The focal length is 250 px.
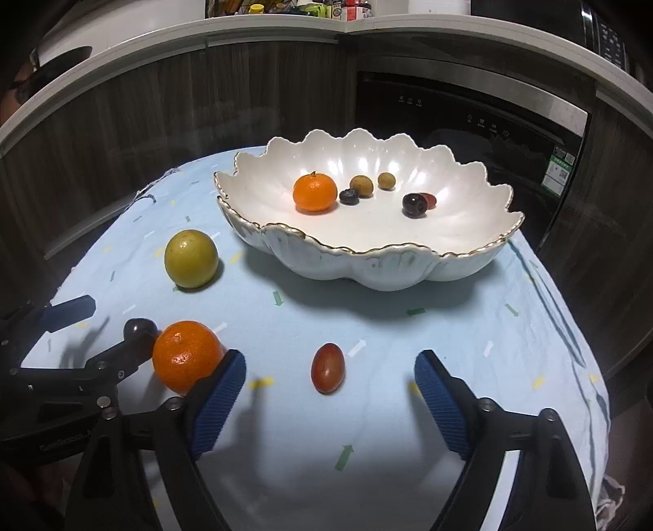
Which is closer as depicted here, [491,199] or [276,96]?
[491,199]

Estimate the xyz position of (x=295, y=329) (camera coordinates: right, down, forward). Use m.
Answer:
(-0.023, 0.032, 0.167)

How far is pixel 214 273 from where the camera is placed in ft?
0.63

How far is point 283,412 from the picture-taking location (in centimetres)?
12.6

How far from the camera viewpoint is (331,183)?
0.808 ft

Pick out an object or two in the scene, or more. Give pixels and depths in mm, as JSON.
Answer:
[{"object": "big orange", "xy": [186, 354], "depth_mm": 114}, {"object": "small red fruit", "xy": [328, 367], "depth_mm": 133}, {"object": "blue cloth", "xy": [469, 319], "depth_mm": 171}]

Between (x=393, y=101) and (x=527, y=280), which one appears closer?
(x=527, y=280)

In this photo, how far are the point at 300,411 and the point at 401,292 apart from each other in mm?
116

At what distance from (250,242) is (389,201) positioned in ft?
0.59

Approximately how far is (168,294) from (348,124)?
2.353 feet

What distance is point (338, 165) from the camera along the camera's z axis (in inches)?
12.45

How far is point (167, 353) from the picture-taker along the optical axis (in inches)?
4.41

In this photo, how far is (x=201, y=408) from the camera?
6.9 centimetres

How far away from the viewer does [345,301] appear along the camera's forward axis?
0.607ft

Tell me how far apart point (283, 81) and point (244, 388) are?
687 mm

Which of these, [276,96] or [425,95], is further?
[276,96]

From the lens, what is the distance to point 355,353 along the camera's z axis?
155 mm

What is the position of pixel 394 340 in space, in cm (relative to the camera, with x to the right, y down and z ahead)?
(4.3, 4.0, 16.1)
